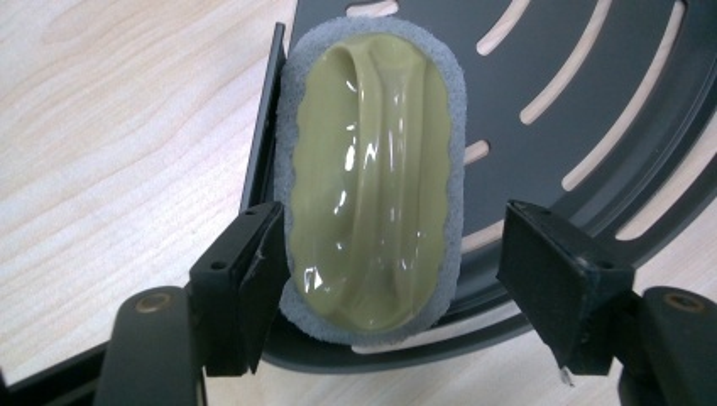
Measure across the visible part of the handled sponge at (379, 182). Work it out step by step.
Actual size: about 7.8 cm
Edges: (274, 179), (461, 185)
Apparent size = sqrt((461 - 274)^2 + (185 - 179)^2) = 187 px
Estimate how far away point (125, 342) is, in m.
0.057
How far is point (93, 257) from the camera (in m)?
0.161
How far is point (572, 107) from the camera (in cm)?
18.6
